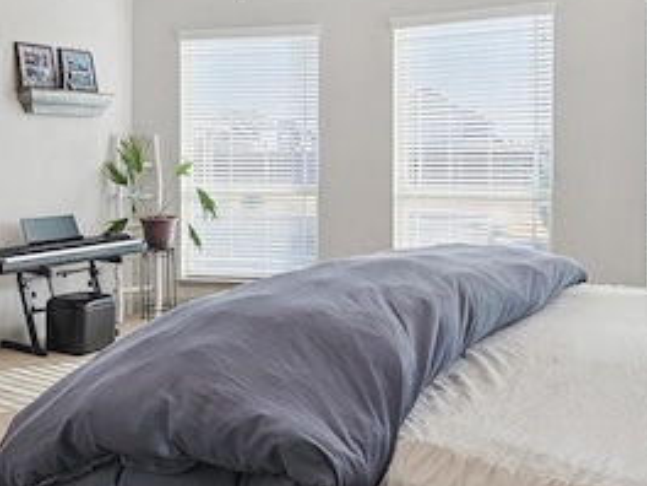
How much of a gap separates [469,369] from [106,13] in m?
4.40

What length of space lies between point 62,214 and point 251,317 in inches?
152

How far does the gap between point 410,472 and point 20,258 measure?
3487 mm

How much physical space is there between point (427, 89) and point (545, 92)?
77cm

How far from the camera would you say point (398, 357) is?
5.04 feet

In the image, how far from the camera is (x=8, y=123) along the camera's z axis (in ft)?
15.2

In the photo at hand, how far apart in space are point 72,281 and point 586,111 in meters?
3.54

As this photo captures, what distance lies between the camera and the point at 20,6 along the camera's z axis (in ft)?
15.2

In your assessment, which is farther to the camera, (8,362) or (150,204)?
(150,204)

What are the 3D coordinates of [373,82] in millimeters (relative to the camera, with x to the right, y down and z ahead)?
(335, -1116, 5186)

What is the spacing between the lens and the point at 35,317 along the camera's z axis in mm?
4852

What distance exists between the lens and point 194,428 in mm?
1284

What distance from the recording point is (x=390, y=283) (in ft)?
6.21

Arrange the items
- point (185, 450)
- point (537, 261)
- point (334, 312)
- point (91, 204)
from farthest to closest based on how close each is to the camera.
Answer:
point (91, 204), point (537, 261), point (334, 312), point (185, 450)

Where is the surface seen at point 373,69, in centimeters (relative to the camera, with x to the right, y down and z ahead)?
(34, -120, 518)

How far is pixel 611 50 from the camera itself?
4.44 meters

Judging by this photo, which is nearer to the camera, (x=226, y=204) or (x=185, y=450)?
(x=185, y=450)

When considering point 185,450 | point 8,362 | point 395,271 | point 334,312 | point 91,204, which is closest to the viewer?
point 185,450

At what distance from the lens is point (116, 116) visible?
5534mm

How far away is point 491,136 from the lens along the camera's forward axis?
494 centimetres

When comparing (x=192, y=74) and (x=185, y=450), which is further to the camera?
(x=192, y=74)

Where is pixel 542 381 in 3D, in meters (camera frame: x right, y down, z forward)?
(0.48, 0.30, 1.78)

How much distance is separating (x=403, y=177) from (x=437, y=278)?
324 centimetres
